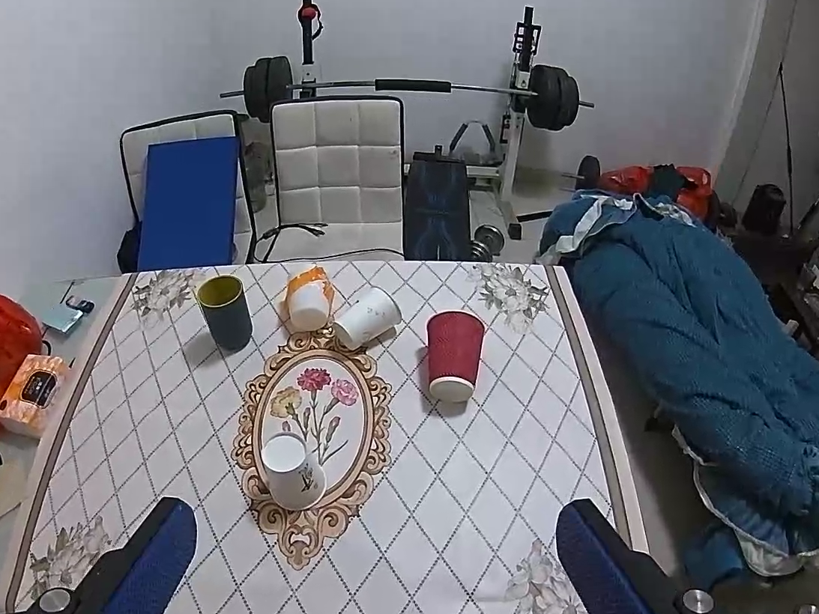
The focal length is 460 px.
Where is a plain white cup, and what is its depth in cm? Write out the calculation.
Location: (371, 315)
Edges: (339, 342), (393, 299)
Span in the image = sqrt((393 - 339)**2 + (342 - 299)**2) = 69 px
Actual span ~ 9.6 cm
Depth = focal length * actual span / span in the image = 460 * 9.6 / 69 = 64.0 cm
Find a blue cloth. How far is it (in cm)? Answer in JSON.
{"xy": [683, 308], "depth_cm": 127.6}
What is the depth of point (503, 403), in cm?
60.6
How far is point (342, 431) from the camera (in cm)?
58.7
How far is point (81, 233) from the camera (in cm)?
107.8
